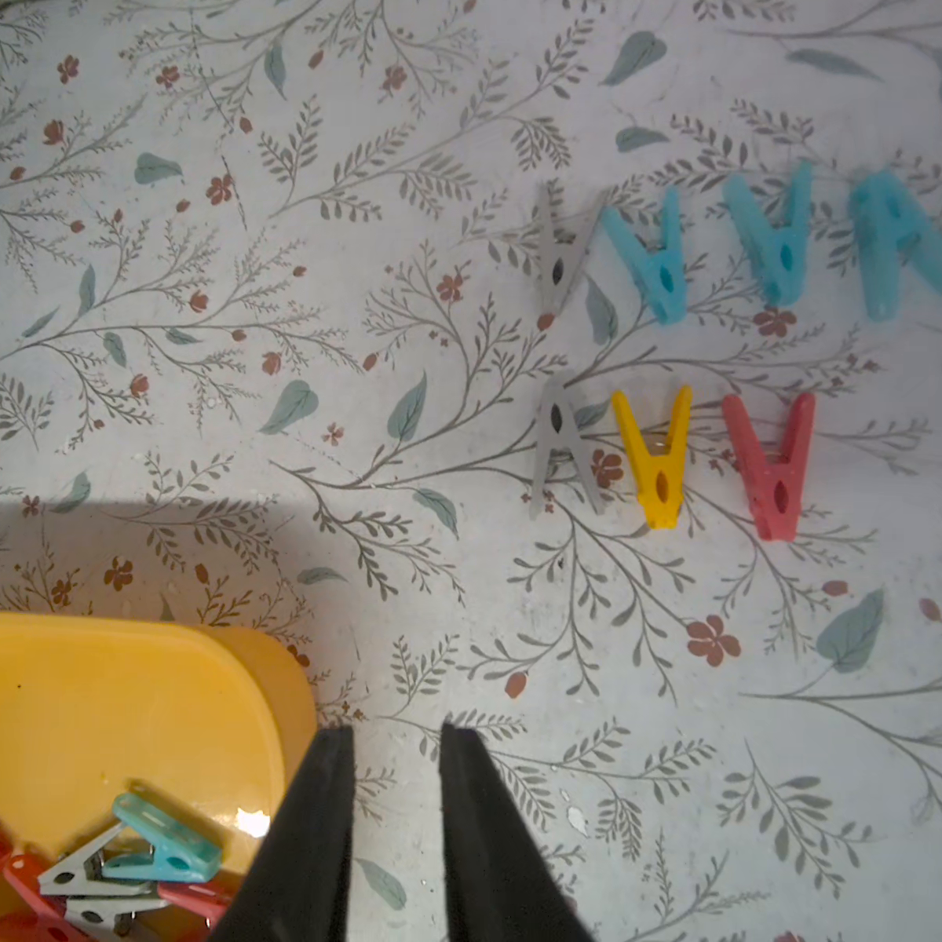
Operator: how far sideways is the yellow clothespin from the tool tip
Give it in centimeters. Use a full sentence.
Robot: For the fingers to line up with the yellow clothespin, the hand should shift 10.4 centimetres right.
Operator: How much more must the gripper move forward for its fingers to be level with the yellow clothespin (centimeters)? Use a full sentence.
Robot: Moving straight along its axis, the tool tip reaches the level of the yellow clothespin after 12.9 centimetres.
